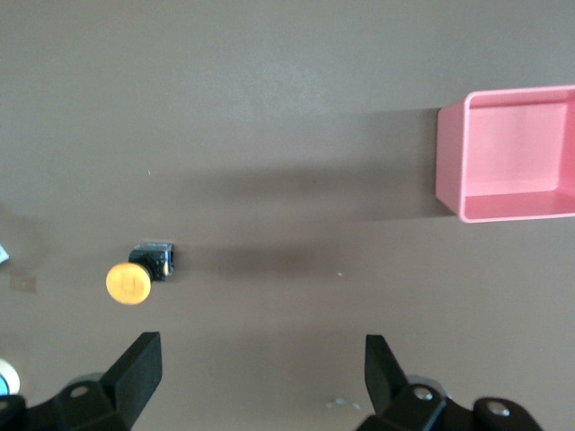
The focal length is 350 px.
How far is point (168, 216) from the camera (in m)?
0.369
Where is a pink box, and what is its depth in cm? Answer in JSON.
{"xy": [506, 166], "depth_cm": 35.9}
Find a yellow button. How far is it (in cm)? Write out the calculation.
Position in the image: (128, 283)
Endpoints: (106, 283), (150, 283)
Apparent size = 150 - 106 = 44 px
Physical size: about 3.8 cm
Depth = focal length * physical size / apparent size = 350 * 3.8 / 44 = 30.2 cm
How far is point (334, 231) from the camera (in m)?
0.375
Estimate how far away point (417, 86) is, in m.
0.341
